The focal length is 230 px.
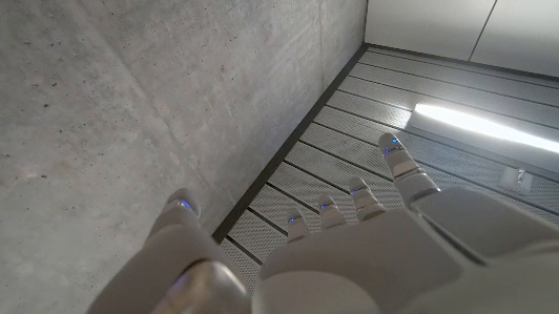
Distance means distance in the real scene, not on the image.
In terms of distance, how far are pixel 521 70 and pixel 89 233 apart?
266.4 cm

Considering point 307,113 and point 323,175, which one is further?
point 307,113

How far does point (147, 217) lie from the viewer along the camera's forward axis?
0.998 meters

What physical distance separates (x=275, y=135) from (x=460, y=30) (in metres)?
1.560

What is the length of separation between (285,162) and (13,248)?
1272mm

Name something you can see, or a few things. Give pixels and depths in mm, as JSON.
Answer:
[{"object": "slatted ceiling", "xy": [453, 91], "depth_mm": 1682}, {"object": "concrete wall", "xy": [106, 91], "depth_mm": 736}]

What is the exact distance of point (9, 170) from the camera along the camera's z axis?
2.041 ft

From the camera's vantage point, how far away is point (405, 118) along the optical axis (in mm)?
1637

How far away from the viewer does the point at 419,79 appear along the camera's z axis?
182.7 centimetres

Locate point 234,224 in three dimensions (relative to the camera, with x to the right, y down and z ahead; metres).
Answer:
(-0.279, 0.391, 1.460)

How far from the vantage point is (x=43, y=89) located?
625 mm

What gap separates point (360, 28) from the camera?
2.118 metres

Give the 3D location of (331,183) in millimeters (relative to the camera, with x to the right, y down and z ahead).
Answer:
(333, 155, 1467)

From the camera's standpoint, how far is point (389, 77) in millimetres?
1917

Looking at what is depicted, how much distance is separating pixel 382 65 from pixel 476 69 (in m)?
0.670

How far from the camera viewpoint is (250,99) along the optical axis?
4.164ft

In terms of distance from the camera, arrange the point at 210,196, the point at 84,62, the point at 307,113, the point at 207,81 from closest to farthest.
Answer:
the point at 84,62 < the point at 207,81 < the point at 210,196 < the point at 307,113
